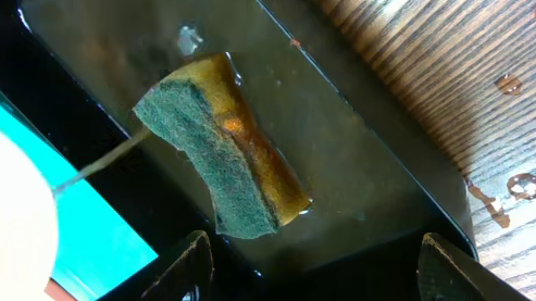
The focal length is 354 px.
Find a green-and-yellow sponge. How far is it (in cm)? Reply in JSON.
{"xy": [224, 149], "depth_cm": 16.9}
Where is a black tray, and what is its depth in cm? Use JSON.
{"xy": [393, 186], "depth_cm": 16.9}
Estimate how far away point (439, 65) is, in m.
0.135
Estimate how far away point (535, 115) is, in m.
0.129
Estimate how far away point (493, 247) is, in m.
0.163
